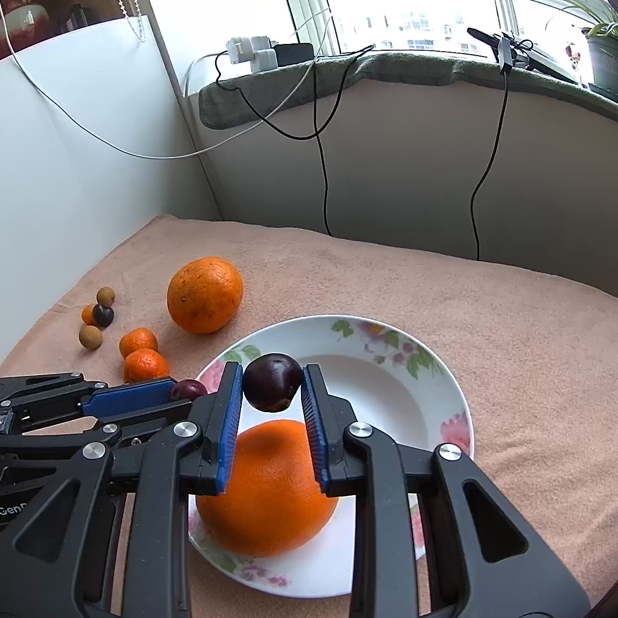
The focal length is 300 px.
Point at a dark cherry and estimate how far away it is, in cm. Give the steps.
Position in the image: (272, 376)
Endpoints: (255, 408), (285, 355)
Apparent size = sqrt((285 - 255)**2 + (408 - 355)**2) = 61 px
Physical size ~ 2.4 cm
Depth = focal length * physical size / apparent size = 300 * 2.4 / 61 = 11.8 cm
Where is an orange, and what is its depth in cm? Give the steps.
Position in the image: (205, 290)
Endpoints: (176, 322), (233, 266)
Apparent size = sqrt((233 - 176)**2 + (322 - 266)**2) = 80 px
Physical size ~ 6.9 cm
Depth = focal length * physical size / apparent size = 300 * 6.9 / 80 = 25.9 cm
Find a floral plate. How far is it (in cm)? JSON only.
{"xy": [397, 385], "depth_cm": 17.0}
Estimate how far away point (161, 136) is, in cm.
46.3
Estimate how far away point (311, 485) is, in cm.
10.6
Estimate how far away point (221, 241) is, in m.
0.38
